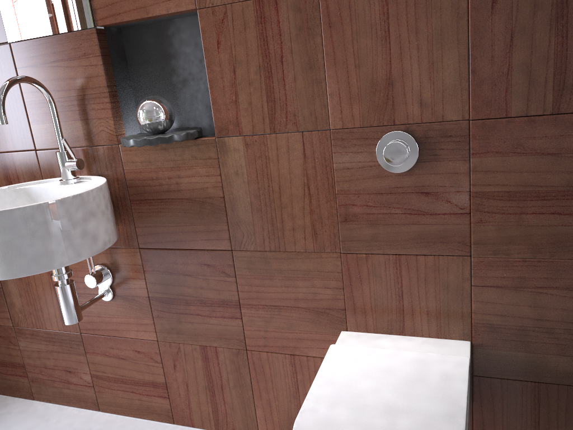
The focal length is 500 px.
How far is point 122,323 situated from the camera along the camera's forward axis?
1626 mm

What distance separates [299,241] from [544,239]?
578mm

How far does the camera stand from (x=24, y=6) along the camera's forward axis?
4.58ft

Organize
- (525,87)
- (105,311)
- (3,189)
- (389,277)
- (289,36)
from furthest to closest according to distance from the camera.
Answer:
(105,311) → (3,189) → (389,277) → (289,36) → (525,87)

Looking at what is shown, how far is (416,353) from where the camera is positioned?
3.80ft

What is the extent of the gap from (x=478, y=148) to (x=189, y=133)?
28.1 inches

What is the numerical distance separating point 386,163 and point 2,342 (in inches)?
63.2

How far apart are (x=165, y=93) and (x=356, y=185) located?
646 mm

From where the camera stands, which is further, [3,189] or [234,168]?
[3,189]

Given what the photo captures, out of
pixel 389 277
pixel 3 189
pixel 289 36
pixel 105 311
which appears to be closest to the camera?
pixel 289 36

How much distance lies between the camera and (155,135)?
4.33 ft

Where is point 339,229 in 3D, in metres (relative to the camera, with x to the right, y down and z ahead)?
(0.14, 0.04, 1.26)

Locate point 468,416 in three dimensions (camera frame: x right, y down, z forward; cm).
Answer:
(36, 39, 97)

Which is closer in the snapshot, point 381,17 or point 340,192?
point 381,17

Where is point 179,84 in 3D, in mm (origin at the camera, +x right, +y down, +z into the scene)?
(-310, -378, 1435)

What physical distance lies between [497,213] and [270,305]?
65 centimetres

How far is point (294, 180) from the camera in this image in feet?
4.17

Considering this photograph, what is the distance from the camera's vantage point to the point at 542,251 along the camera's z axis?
110 centimetres

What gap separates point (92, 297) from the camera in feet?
5.38

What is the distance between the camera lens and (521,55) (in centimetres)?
101

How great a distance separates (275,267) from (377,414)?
51 cm

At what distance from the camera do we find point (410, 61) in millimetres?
1090

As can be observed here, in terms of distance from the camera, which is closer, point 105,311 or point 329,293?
point 329,293
